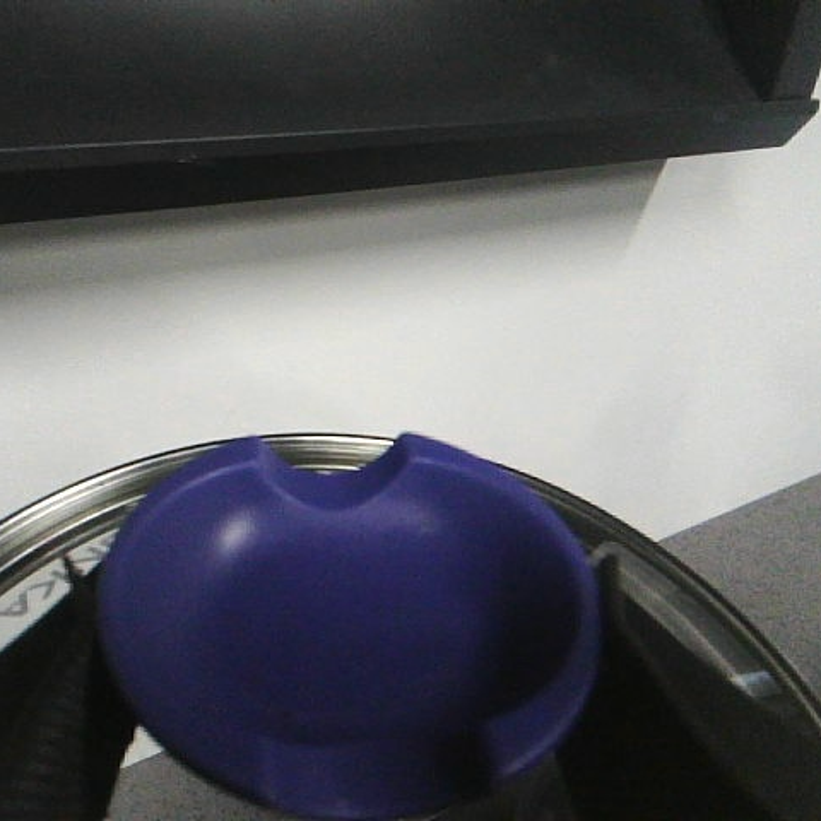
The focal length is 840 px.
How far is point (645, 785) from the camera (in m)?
0.096
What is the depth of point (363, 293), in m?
0.396
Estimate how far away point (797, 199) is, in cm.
54.4
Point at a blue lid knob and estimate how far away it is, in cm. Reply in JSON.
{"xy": [365, 642], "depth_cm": 11.1}
